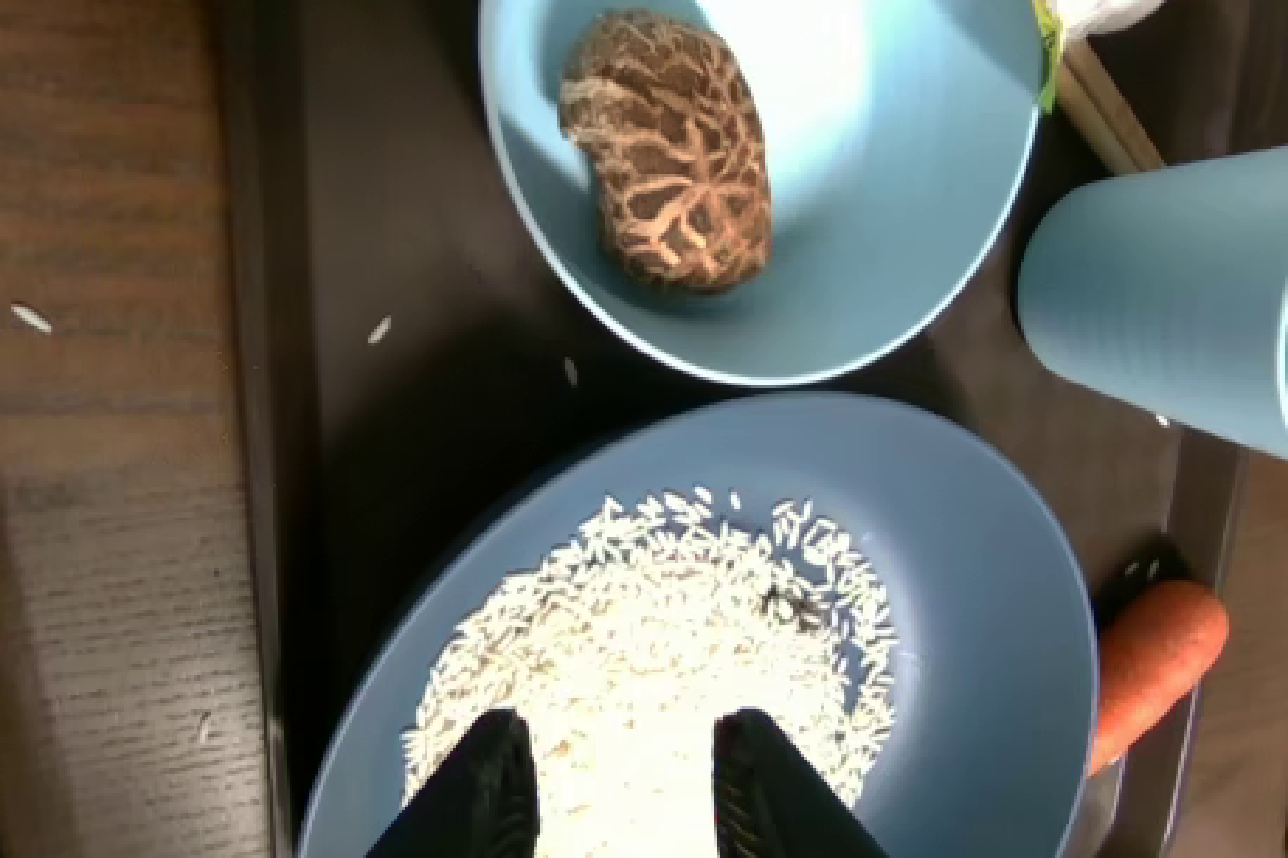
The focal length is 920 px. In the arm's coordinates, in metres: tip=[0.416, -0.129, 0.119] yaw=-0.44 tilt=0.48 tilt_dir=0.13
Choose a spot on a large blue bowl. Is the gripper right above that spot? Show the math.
Large blue bowl: pixel (971, 791)
Going straight down, the gripper lands at: (404, 477)
Offset right in the image ~ 0.152 m
Offset up in the image ~ -0.102 m
Image right, in the arm's axes = (cos(yaw), sin(yaw)) = (cos(-0.44), sin(-0.44)) = (0.905, -0.426)
Image up, in the arm's axes = (-sin(yaw), cos(yaw)) = (0.426, 0.905)
Move = offset right * image right + offset up * image up = 0.152 * (0.905, -0.426) + (-0.102) * (0.426, 0.905) = (0.094, -0.157) m
Target = tip + move = (0.416, -0.129) + (0.094, -0.157) = (0.510, -0.286) m
Length of the move = sqrt(0.094**2 + (-0.157)**2) = 0.183 m
Lined up (within 0.02 m)? 0.183 >= 0.02, so no
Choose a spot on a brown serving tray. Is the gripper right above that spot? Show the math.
Brown serving tray: pixel (409, 429)
Going straight down, the gripper lands at: (404, 477)
Offset right in the image ~ 0.002 m
Offset up in the image ~ 0.011 m
Image right, in the arm's axes = (cos(yaw), sin(yaw)) = (cos(-0.44), sin(-0.44)) = (0.905, -0.426)
Image up, in the arm's axes = (-sin(yaw), cos(yaw)) = (0.426, 0.905)
Move = offset right * image right + offset up * image up = 0.002 * (0.905, -0.426) + 0.011 * (0.426, 0.905) = (0.006, 0.009) m
Target = tip + move = (0.416, -0.129) + (0.006, 0.009) = (0.422, -0.120) m
Length of the move = sqrt(0.006**2 + 0.009**2) = 0.011 m
Lined up (within 0.02 m)? 0.011 < 0.02, so yes
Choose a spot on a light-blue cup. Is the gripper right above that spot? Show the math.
Light-blue cup: pixel (1258, 288)
Going straight down, the gripper lands at: (404, 477)
Offset right in the image ~ 0.160 m
Offset up in the image ~ 0.045 m
Image right, in the arm's axes = (cos(yaw), sin(yaw)) = (cos(-0.44), sin(-0.44)) = (0.905, -0.426)
Image up, in the arm's axes = (-sin(yaw), cos(yaw)) = (0.426, 0.905)
Move = offset right * image right + offset up * image up = 0.160 * (0.905, -0.426) + 0.045 * (0.426, 0.905) = (0.164, -0.027) m
Target = tip + move = (0.416, -0.129) + (0.164, -0.027) = (0.580, -0.156) m
Length of the move = sqrt(0.164**2 + (-0.027)**2) = 0.166 m
Lined up (within 0.02 m)? 0.166 >= 0.02, so no
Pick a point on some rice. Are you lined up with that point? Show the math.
Rice: pixel (684, 617)
Going straight down, the gripper lands at: (404, 477)
Offset right in the image ~ 0.071 m
Offset up in the image ~ -0.044 m
Image right, in the arm's axes = (cos(yaw), sin(yaw)) = (cos(-0.44), sin(-0.44)) = (0.905, -0.426)
Image up, in the arm's axes = (-sin(yaw), cos(yaw)) = (0.426, 0.905)
Move = offset right * image right + offset up * image up = 0.071 * (0.905, -0.426) + (-0.044) * (0.426, 0.905) = (0.046, -0.070) m
Target = tip + move = (0.416, -0.129) + (0.046, -0.070) = (0.462, -0.199) m
Length of the move = sqrt(0.046**2 + (-0.070)**2) = 0.084 m
Lined up (within 0.02 m)? 0.084 >= 0.02, so no
